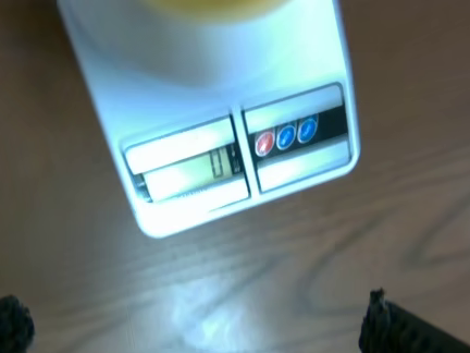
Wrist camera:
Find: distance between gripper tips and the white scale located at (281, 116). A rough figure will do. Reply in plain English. Distance from the fingertips to the white scale located at (281, 116): 0.16m.
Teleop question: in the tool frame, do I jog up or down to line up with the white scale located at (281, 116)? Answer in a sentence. Move the gripper up.
